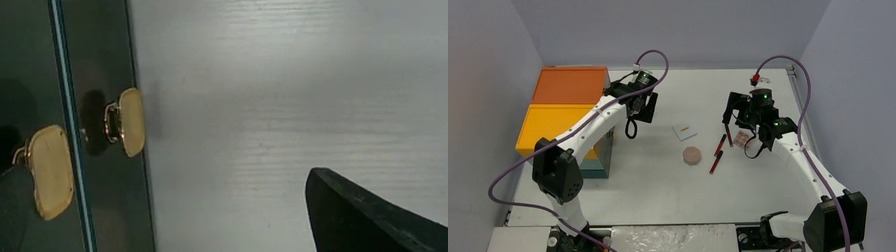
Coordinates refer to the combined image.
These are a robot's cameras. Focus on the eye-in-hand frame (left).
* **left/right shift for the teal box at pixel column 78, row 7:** 5.0 cm left
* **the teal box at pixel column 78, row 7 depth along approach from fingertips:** 11.4 cm
